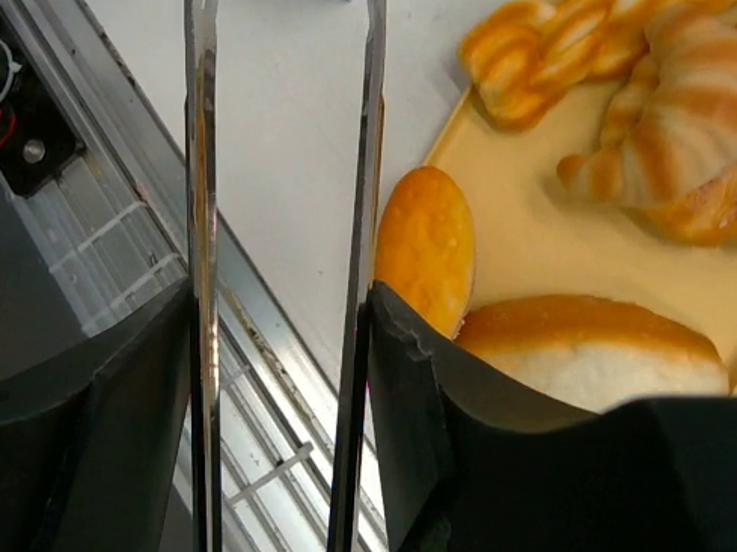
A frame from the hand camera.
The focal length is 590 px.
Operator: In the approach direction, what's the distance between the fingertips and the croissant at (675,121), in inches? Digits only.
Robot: 5.8
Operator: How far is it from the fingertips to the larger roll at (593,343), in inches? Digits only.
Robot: 8.6
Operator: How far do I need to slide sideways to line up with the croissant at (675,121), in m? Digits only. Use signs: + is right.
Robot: 0.191
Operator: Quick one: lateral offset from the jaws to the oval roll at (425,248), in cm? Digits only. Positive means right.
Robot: 7.4
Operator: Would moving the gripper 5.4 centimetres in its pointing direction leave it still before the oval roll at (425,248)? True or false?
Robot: True
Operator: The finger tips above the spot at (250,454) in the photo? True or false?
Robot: True
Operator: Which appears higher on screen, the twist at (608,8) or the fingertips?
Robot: The twist at (608,8)
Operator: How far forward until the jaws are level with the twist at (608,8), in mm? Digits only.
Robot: 240
